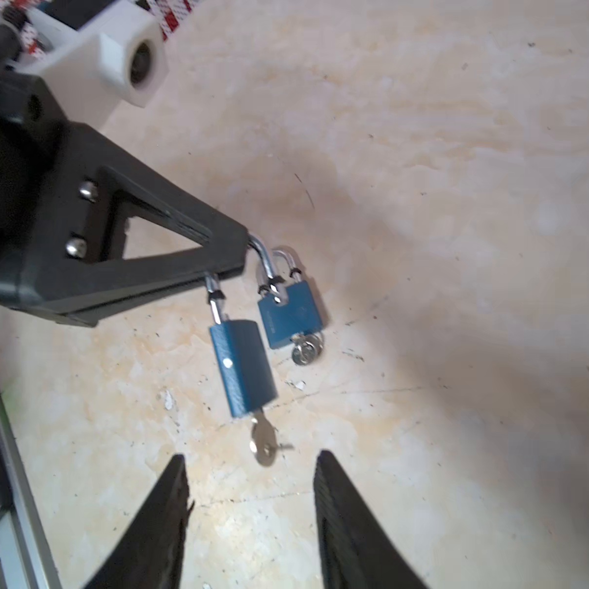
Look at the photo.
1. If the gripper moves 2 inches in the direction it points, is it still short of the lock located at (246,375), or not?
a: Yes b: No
b
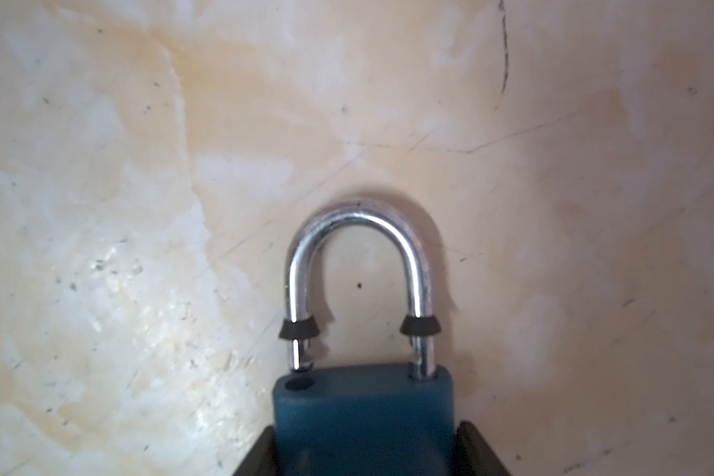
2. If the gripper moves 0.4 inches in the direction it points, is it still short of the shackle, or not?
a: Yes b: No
a
